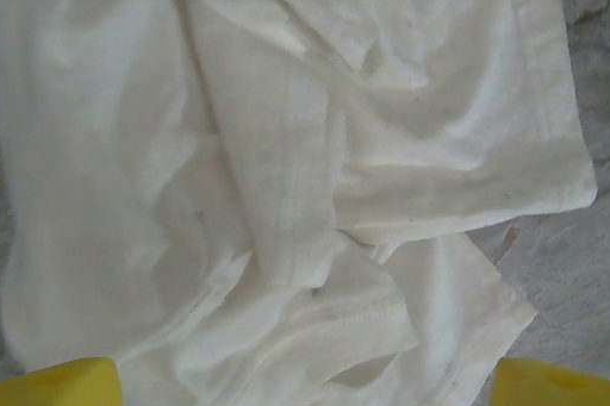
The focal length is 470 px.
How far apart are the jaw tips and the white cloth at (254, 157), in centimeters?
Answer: 8.2
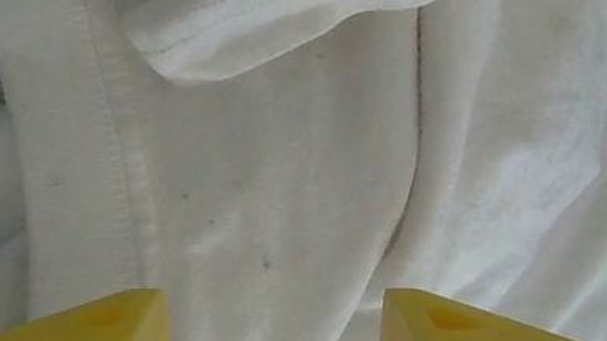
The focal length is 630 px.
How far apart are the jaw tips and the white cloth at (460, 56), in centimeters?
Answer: 9.6
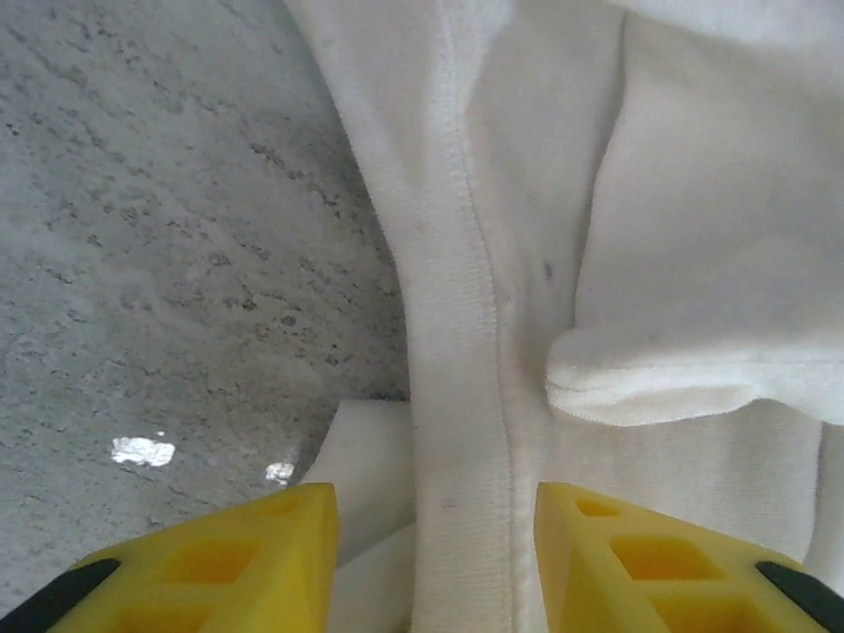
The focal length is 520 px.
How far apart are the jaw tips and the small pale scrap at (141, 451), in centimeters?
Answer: 6.0
